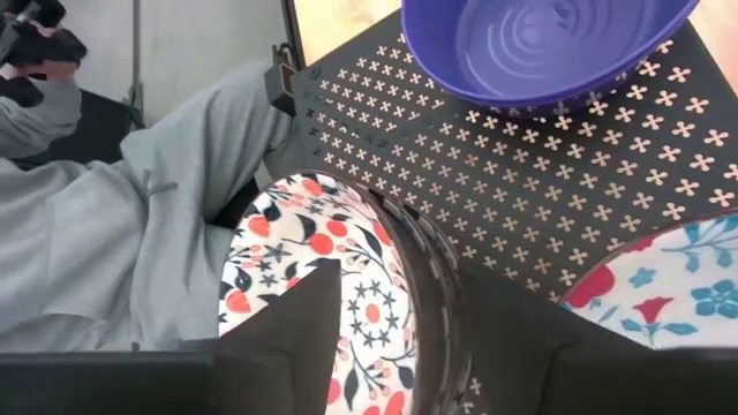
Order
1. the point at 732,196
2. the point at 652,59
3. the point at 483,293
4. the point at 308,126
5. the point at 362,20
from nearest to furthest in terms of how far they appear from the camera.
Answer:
the point at 483,293 → the point at 732,196 → the point at 652,59 → the point at 308,126 → the point at 362,20

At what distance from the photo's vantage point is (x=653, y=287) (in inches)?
4.03

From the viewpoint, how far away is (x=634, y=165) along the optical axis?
0.165 m

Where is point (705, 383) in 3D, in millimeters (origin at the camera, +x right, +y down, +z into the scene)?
(35, 18, 38)

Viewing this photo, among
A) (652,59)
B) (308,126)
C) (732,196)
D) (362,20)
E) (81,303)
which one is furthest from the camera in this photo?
(81,303)

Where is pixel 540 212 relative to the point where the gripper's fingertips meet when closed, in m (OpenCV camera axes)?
(0.074, -0.017, 0.072)

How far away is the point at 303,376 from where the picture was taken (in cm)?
6.8

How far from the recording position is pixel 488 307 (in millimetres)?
85

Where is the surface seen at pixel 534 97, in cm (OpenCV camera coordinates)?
(6.3, -4.2, 13.9)

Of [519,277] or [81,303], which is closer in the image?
[519,277]

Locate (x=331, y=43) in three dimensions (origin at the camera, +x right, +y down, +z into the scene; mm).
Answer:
(-44, -207, 459)

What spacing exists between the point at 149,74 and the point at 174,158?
1842mm

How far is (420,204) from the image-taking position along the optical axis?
21.4 centimetres

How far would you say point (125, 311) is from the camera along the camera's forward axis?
2.370ft

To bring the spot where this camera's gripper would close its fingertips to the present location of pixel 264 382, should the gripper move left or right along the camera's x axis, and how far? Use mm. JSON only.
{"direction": "left", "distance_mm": 24}

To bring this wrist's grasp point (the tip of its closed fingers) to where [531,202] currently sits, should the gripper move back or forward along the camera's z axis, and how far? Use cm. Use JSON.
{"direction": "forward", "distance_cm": 7.5}

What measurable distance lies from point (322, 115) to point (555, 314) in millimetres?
223

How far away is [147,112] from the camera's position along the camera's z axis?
2.055 metres

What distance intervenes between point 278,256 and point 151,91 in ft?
7.656

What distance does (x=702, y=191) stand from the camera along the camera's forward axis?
0.493 ft

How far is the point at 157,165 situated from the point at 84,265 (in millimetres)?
222

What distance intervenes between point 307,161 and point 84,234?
0.623 m

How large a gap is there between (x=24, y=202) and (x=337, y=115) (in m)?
0.704

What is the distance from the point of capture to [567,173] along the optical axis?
178 millimetres

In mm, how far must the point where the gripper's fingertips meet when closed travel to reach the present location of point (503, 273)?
96

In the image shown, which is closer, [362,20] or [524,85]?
[524,85]

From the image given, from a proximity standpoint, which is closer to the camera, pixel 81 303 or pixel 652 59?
pixel 652 59
